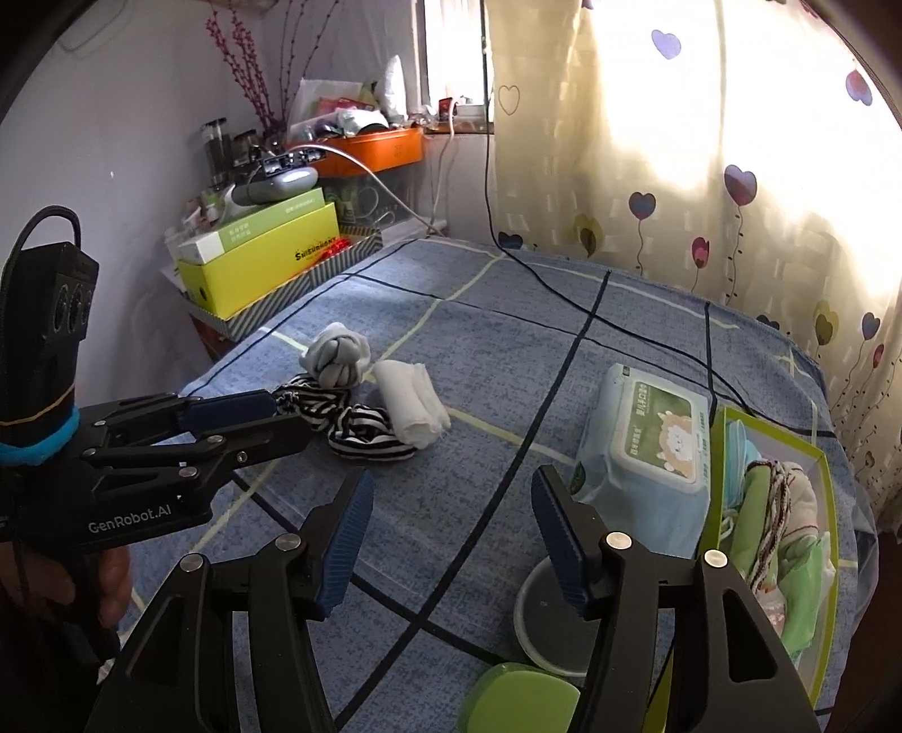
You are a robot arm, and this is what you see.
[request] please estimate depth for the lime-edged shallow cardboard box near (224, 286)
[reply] 42.0 cm
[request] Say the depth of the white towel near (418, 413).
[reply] 25.2 cm
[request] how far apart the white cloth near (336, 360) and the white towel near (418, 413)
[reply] 9.2 cm
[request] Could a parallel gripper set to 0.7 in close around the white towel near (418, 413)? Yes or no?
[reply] no
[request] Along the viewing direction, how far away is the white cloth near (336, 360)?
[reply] 28.6 cm
